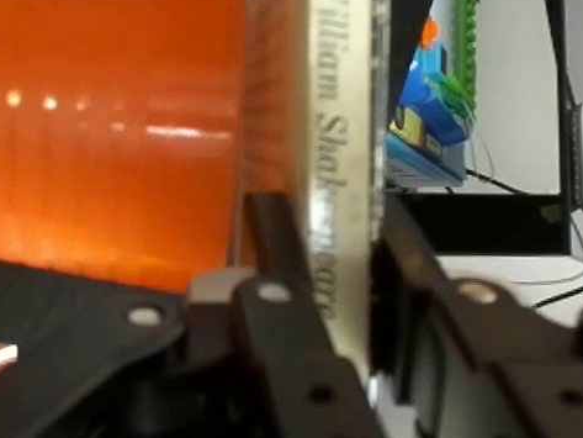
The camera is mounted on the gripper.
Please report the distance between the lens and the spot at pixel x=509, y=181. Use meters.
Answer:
1.166
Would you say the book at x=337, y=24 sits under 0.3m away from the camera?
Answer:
Yes
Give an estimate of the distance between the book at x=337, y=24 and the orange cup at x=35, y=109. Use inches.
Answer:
2.8
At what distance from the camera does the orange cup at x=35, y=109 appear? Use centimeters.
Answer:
17.0
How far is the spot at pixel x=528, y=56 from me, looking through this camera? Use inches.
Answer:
45.8
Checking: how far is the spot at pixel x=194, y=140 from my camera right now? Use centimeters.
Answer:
16.2
